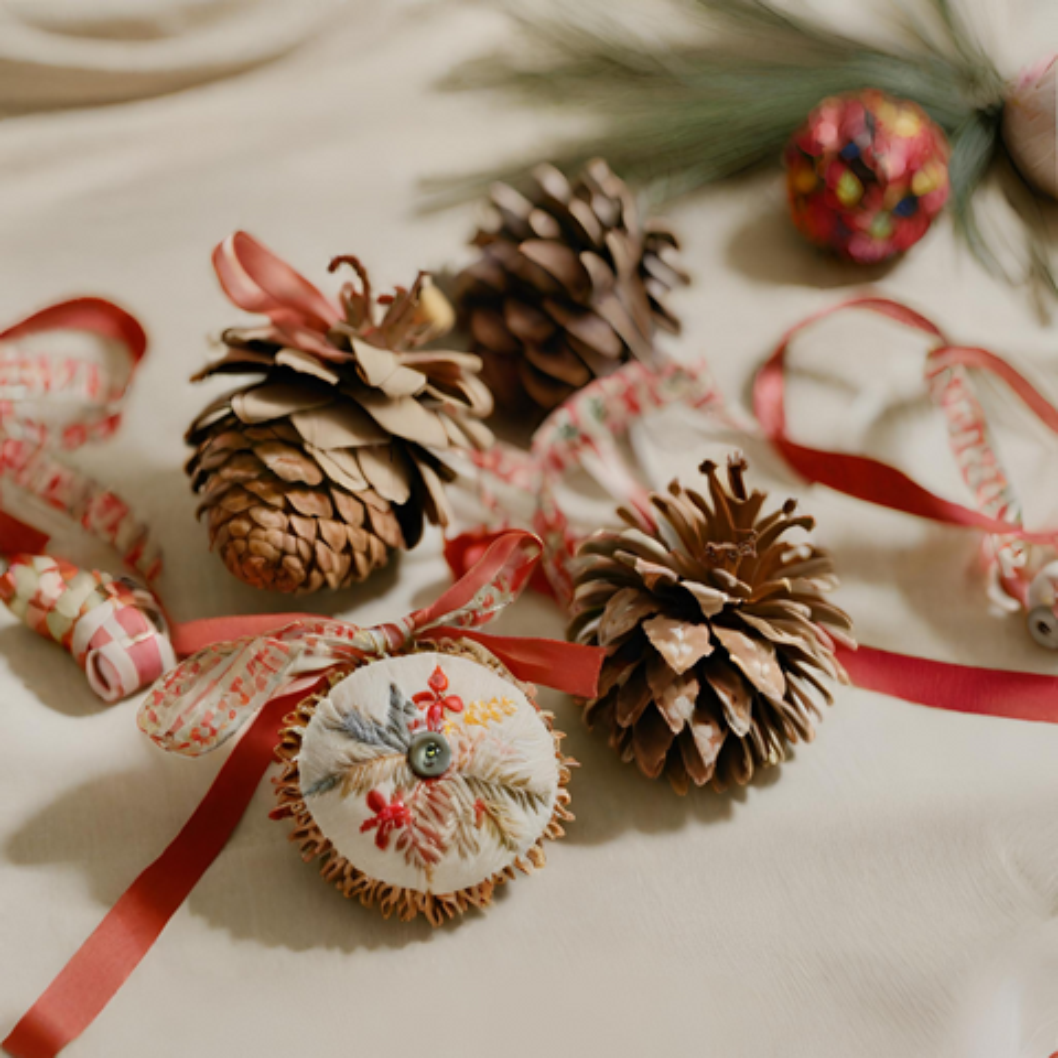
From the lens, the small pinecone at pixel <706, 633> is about 16.7 in away.
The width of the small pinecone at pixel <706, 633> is 2.7 in.
